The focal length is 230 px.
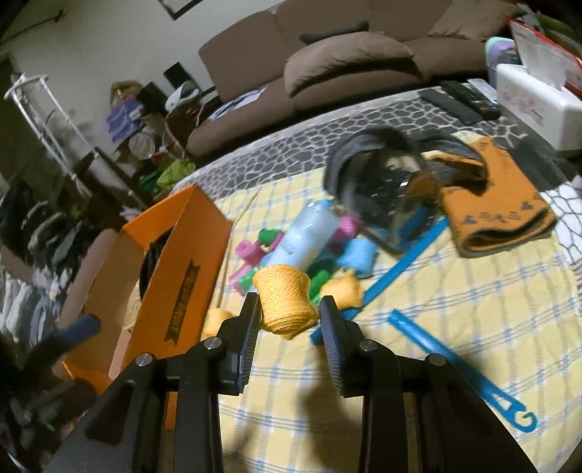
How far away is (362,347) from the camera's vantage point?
72mm

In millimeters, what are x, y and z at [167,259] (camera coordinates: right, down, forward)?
(-125, 23, 214)

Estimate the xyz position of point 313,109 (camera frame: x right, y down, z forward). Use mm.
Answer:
(94, -521, 855)

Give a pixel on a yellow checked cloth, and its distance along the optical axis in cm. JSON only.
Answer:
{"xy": [466, 328], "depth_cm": 13.0}

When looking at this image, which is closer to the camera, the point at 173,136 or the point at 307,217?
the point at 307,217

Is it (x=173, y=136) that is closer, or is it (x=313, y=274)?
(x=313, y=274)

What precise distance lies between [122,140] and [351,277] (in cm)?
196.8

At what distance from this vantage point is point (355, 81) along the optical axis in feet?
2.366

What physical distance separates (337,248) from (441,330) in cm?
12.1

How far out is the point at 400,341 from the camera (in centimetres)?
15.2

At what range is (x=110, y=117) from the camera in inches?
50.70

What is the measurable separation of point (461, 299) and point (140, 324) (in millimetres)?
271

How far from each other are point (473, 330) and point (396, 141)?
16.7cm

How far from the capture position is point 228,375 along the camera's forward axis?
0.211 ft

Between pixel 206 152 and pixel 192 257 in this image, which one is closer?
pixel 192 257

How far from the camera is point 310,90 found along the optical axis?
2.605 ft

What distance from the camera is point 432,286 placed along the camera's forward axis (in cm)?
16.6

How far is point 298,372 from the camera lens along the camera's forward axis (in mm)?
173
